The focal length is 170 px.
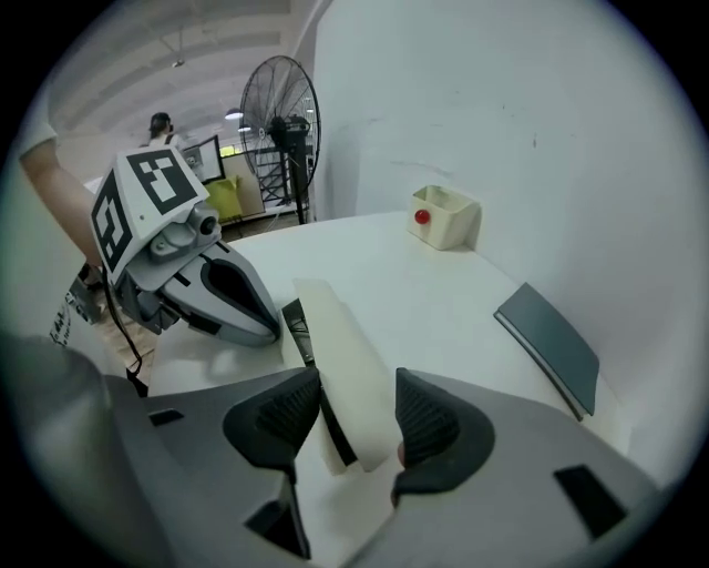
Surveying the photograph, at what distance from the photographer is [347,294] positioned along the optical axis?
23.8cm

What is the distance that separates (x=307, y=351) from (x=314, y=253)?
20.0 centimetres

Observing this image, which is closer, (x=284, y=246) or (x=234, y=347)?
(x=234, y=347)

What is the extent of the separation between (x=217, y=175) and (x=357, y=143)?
65.03 inches

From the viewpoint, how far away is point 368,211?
75.2cm

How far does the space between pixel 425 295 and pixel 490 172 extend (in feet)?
1.01

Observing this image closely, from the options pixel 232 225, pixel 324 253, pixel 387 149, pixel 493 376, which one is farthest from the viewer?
pixel 232 225

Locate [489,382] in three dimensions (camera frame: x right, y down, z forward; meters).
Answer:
(0.149, 0.110, 0.144)

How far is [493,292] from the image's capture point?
0.25m

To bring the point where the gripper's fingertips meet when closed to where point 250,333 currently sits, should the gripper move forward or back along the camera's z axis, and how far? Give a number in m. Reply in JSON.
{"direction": "forward", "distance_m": 0.020}

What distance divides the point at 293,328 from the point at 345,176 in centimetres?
97.7

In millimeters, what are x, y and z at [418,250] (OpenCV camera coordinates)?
(127, -71, 331)

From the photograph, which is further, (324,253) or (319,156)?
(319,156)

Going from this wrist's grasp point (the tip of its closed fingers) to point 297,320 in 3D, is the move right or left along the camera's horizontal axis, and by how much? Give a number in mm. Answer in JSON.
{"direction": "left", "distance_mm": 62}

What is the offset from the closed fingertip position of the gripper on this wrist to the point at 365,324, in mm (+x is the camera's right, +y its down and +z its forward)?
(17, -4, 96)

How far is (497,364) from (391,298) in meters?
0.16

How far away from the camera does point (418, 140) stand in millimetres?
383

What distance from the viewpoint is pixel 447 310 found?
0.22m

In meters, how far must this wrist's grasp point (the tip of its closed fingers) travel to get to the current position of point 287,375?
0.04

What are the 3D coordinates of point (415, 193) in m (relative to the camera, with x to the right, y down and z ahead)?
(0.136, -0.209, 0.345)

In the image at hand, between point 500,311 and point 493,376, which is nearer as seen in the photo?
point 493,376

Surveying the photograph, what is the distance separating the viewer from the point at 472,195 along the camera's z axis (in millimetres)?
313

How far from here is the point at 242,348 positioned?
6.60 inches

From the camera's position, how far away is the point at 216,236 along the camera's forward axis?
0.451 feet

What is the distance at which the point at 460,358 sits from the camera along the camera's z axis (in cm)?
16.8

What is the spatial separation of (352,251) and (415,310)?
0.544ft

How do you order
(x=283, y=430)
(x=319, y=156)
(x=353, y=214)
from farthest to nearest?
(x=319, y=156), (x=353, y=214), (x=283, y=430)
